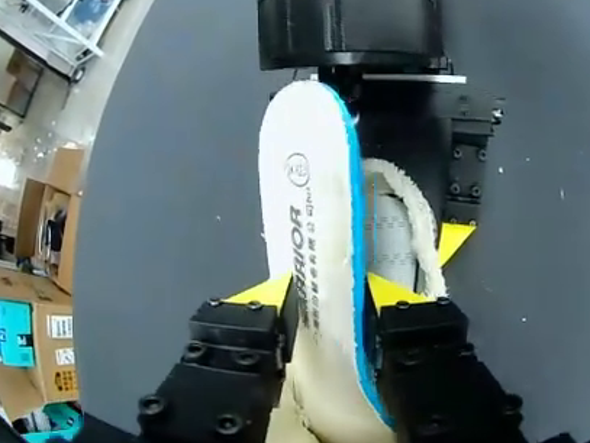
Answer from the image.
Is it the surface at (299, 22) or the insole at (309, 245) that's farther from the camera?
Of the surface at (299, 22) and the insole at (309, 245), the one farther from the camera is the insole at (309, 245).
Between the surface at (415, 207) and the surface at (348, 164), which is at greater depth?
Between the surface at (415, 207) and the surface at (348, 164), the one lying at greater depth is the surface at (415, 207).
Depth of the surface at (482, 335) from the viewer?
The camera is separated from the surface at (482, 335) by 16.2 cm.
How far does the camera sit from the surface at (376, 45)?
The scene depth at the surface at (376, 45) is 7.5 cm.
